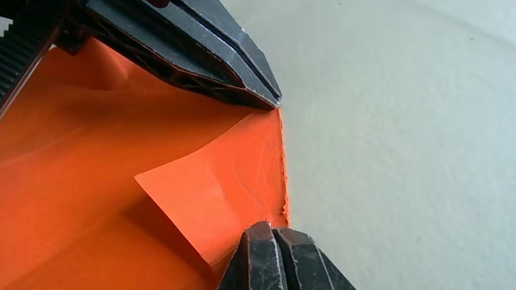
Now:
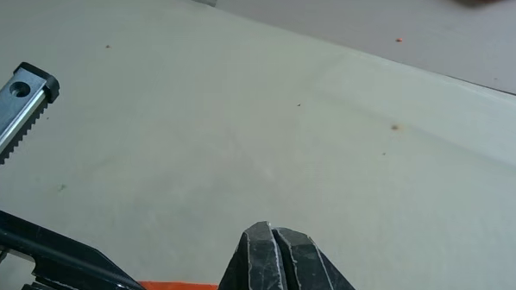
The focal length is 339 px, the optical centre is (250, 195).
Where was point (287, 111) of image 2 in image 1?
out of view
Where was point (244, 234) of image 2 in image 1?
on the gripper
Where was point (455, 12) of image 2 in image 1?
out of view
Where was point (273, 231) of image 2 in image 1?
on the gripper
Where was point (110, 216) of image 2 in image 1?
hidden
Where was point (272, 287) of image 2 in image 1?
on the gripper
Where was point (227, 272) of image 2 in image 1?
on the gripper
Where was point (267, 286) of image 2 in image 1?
on the gripper
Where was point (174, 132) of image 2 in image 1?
out of view
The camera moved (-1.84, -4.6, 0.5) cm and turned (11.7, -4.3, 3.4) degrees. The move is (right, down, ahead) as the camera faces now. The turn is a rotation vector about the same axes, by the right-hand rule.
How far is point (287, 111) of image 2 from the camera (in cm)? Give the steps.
In image 1: out of view, so can't triangulate
Depth by eye ~ 19.3 cm
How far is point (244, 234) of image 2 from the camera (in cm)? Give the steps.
In image 1: it moves with the camera, so can't triangulate
Depth by eye ~ 8.3 cm
